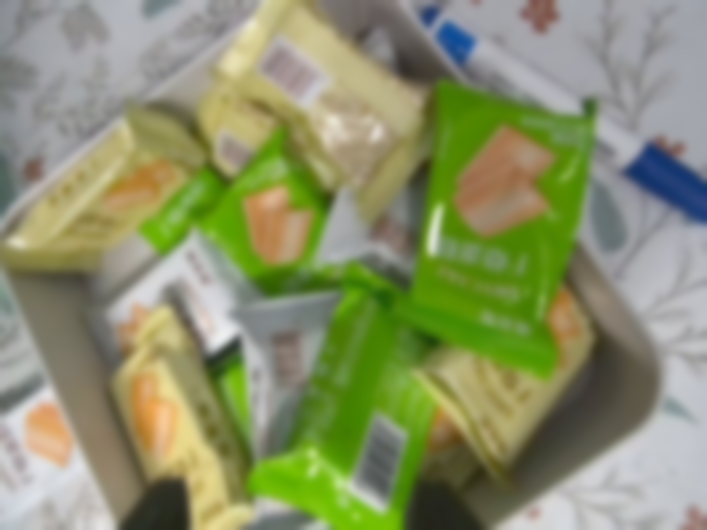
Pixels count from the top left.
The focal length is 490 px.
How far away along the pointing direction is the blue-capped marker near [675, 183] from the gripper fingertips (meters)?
About 0.120m along the axis.
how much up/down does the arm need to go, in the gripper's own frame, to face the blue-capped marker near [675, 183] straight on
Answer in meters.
Moving 0.016m up aligns it.
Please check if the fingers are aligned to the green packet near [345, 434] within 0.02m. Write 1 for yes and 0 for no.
0
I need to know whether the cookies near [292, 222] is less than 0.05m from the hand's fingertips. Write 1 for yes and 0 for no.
0
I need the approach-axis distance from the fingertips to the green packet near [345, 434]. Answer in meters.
Around 0.050m to go.
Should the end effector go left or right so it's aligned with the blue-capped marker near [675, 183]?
I'd say right.
